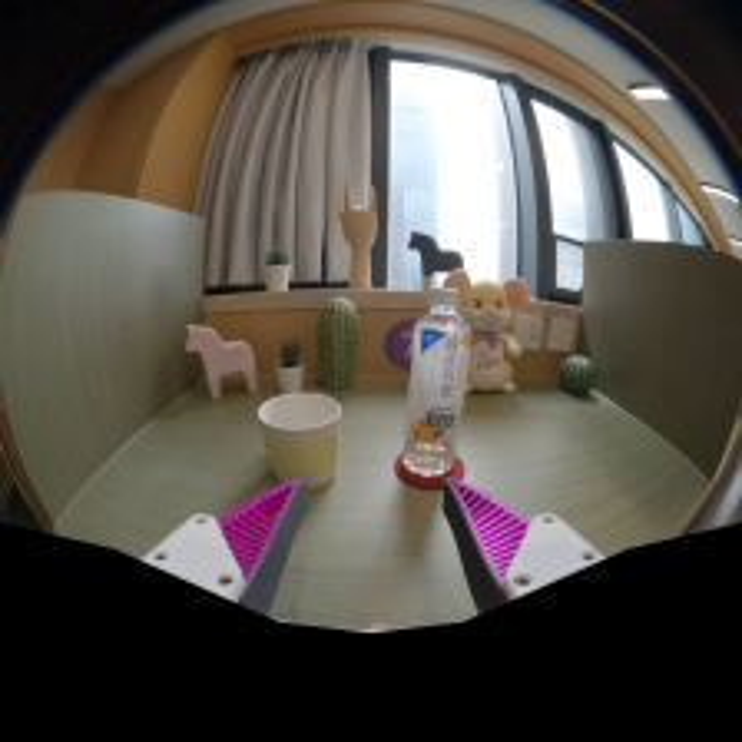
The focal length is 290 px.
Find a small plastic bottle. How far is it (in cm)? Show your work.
Position in the image: (442, 342)
Edges: (412, 380), (462, 385)
Size in the image = sqrt((462 - 412)^2 + (385 - 380)^2) = 50 px
Actual size ≈ 5.2 cm
Distance = focal length * actual size / size in the image = 290 * 5.2 / 50 = 30.2 cm
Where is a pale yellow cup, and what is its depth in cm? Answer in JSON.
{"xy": [299, 432], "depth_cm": 27.4}
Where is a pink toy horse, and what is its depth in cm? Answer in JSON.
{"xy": [216, 356], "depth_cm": 51.4}
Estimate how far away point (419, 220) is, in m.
1.122
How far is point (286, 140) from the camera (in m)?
0.740
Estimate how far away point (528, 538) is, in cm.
7.6
